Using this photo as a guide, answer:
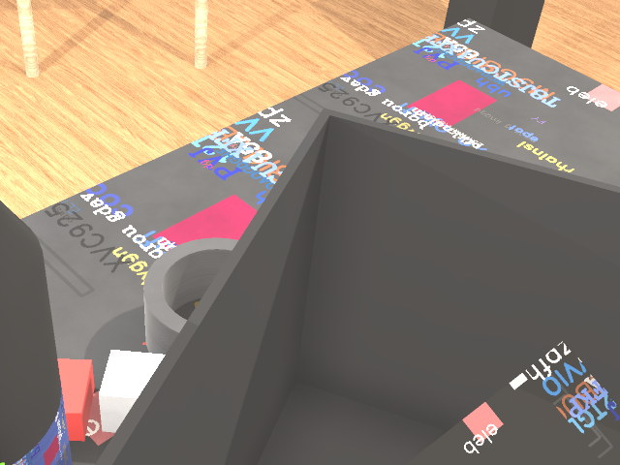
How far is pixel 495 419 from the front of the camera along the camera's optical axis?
17.12 inches

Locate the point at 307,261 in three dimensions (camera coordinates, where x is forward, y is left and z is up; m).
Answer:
(0.523, 0.001, -0.017)

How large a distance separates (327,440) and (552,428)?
0.594ft

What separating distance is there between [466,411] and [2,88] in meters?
1.630

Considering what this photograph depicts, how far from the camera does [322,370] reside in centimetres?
59.2

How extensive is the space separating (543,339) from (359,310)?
0.111 m

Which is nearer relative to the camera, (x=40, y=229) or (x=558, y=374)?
(x=558, y=374)

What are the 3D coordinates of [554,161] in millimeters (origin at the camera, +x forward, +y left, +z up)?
(846, -234, 68)

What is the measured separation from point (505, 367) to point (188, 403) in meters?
0.241

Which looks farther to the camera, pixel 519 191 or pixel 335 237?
pixel 335 237

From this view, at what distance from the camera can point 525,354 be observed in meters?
0.523

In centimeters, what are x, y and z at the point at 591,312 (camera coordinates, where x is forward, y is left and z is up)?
(48.8, -15.5, -4.4)

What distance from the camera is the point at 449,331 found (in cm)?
53.2

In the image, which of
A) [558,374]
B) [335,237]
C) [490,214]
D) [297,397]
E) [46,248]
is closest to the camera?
[558,374]

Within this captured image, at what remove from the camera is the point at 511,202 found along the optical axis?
46.2 centimetres

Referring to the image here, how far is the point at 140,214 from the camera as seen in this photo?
28.74 inches

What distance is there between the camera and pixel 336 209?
0.504 m

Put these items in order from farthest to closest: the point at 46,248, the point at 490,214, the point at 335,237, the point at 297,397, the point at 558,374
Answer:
the point at 46,248 > the point at 297,397 > the point at 335,237 > the point at 490,214 > the point at 558,374

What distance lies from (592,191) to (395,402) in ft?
0.701

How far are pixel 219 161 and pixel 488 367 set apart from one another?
1.153 feet

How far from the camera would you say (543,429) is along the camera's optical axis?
432 mm

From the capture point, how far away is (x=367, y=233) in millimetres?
507
